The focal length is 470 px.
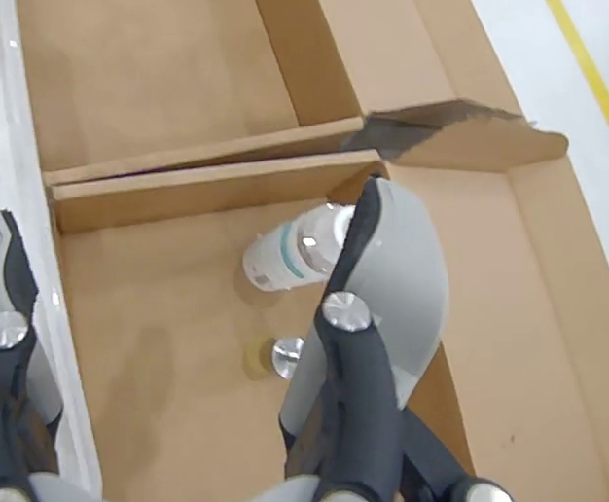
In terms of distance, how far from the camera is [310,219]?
0.257m

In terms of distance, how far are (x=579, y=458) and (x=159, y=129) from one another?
41.8 centimetres

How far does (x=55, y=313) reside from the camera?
0.629 feet

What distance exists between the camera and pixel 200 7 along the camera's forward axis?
1.168 feet

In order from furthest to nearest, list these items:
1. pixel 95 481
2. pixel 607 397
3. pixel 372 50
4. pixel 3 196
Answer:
pixel 607 397 > pixel 372 50 > pixel 3 196 > pixel 95 481

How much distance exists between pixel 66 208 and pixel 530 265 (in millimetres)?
393

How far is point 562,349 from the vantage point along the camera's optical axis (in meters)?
0.455

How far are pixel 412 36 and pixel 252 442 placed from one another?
1.265 ft

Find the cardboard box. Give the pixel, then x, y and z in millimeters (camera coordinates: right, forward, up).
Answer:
(142, 344), at (-104, 291, -61)

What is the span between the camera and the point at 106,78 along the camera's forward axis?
311 millimetres

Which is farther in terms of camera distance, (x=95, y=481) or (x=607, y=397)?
(x=607, y=397)

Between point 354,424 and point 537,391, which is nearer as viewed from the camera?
point 354,424

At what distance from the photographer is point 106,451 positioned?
26.9cm

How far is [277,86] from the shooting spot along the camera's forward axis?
373 millimetres

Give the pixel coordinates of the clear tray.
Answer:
(8, 2)

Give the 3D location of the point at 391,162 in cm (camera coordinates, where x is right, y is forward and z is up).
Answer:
(5.6, 32.2, 5.8)

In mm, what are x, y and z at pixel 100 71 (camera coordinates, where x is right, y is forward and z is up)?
(-148, 310, 132)

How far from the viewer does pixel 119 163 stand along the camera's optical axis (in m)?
0.244

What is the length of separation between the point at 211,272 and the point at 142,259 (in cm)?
4.9
